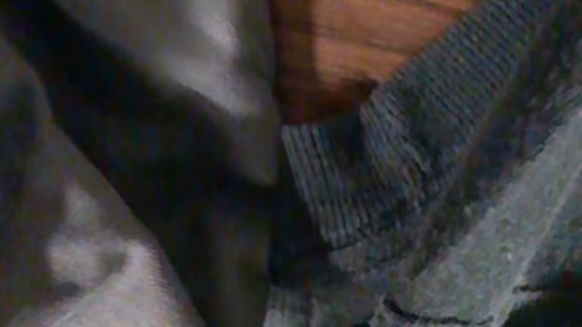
From the look of it, the ribbed collar seen at (346, 167) is 10.0 cm from the camera.
The distance between the lens and the smooth grey shorts seen at (112, 205) is 8.1 cm.
The camera is separated from the surface at (61, 150) by 8.1 cm.
In camera coordinates, the surface at (348, 110) has a depth of 10.1 cm.
The distance of the ribbed collar seen at (346, 167) from the smooth grey shorts seen at (112, 205) is about 3.8 cm.
Seen from the camera, the surface at (529, 178) lies at a depth of 9.1 cm.
The surface at (138, 185) has a depth from the camera of 9.1 cm.
